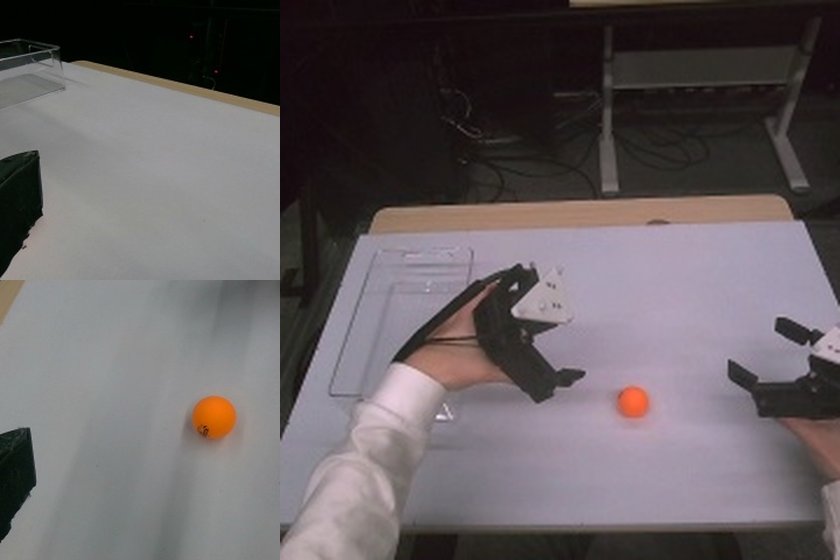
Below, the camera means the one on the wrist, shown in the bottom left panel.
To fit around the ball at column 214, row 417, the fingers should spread 3.9 cm.
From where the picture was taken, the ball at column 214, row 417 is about 22.4 cm away.
